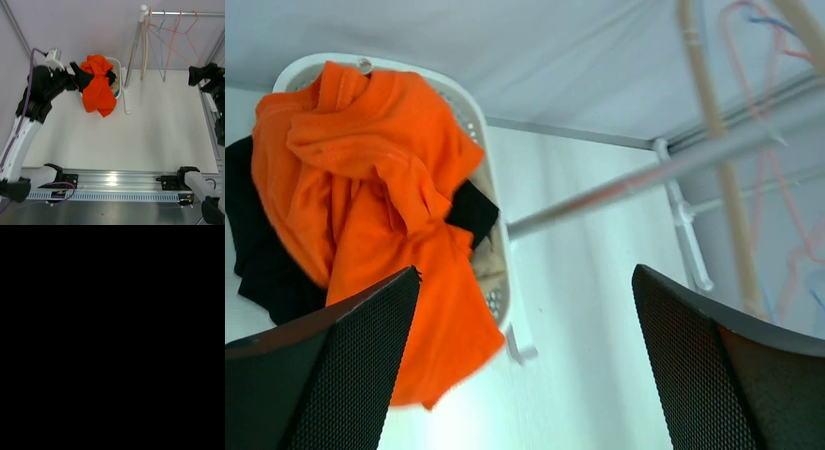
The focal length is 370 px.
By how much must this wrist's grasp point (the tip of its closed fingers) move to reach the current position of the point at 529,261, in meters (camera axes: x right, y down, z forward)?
(0.003, 0.036, 0.433)

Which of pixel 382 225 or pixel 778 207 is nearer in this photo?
pixel 382 225

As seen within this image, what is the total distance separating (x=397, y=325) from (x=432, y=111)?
0.838 feet

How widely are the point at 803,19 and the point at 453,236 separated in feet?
1.130

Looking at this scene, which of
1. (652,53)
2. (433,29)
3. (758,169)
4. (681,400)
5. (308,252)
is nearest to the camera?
(681,400)

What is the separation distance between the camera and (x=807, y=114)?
0.844 ft

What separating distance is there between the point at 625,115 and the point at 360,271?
585mm

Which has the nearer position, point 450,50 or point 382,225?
point 382,225

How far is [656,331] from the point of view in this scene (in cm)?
12.2

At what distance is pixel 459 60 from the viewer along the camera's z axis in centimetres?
46.1

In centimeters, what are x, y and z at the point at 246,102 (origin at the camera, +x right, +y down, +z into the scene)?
(-32.2, -14.3, 41.4)

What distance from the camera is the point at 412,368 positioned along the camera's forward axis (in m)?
0.345

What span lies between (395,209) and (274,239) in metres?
0.107

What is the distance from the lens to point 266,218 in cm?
30.7

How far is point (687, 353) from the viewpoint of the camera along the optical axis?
0.322 feet

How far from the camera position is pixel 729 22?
48.8 cm

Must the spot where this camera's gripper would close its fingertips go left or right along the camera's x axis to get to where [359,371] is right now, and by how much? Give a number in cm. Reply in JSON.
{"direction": "left", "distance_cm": 4.3}

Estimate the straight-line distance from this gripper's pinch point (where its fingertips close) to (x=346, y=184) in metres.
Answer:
0.217

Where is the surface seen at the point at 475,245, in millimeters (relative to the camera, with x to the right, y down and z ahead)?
(-58, 20, 401)

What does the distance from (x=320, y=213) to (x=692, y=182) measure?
83.8cm

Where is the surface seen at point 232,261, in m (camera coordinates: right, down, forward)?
(-0.300, 0.035, 0.369)

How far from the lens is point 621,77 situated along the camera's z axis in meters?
0.579

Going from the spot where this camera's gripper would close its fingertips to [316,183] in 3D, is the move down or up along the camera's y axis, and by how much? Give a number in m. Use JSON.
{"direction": "up", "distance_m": 0.053}

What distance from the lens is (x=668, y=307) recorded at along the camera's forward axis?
110 mm

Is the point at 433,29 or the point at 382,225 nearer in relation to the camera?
the point at 382,225

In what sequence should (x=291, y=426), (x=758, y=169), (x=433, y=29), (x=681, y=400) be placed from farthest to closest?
1. (x=758, y=169)
2. (x=433, y=29)
3. (x=681, y=400)
4. (x=291, y=426)
